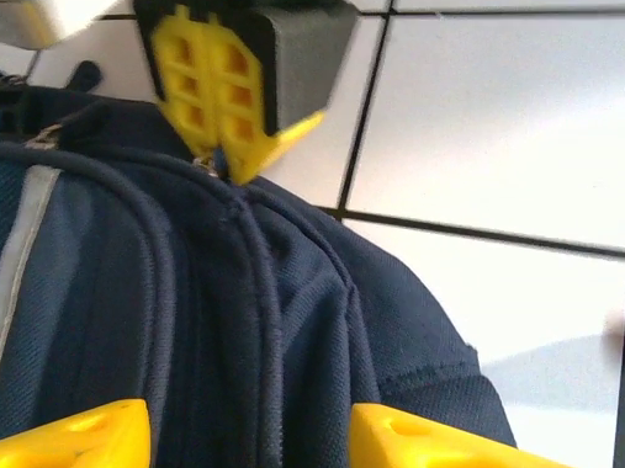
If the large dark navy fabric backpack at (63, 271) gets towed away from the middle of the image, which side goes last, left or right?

Right.

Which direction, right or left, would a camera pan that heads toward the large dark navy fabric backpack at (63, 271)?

Left.

